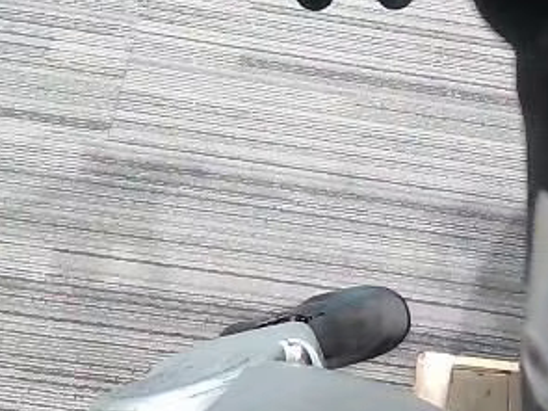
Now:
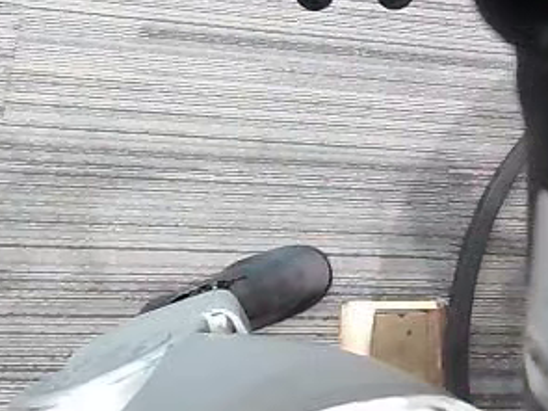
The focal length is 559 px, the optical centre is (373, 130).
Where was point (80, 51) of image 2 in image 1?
[184, 75]
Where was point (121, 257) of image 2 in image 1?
[205, 279]
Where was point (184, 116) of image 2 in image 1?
[275, 144]
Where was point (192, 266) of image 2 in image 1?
[271, 296]
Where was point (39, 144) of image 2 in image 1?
[140, 161]
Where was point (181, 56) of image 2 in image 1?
[276, 86]
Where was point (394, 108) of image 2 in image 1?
[483, 152]
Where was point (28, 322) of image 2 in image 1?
[114, 334]
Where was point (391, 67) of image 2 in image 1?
[482, 110]
